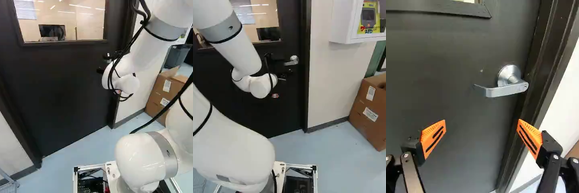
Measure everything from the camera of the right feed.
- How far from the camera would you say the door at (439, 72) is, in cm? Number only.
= 22.1
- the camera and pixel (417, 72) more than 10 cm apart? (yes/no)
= yes
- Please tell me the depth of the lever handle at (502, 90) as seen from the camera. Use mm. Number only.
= 234
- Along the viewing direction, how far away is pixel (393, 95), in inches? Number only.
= 8.0
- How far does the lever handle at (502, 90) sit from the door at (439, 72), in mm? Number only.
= 153
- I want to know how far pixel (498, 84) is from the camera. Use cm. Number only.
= 29.8
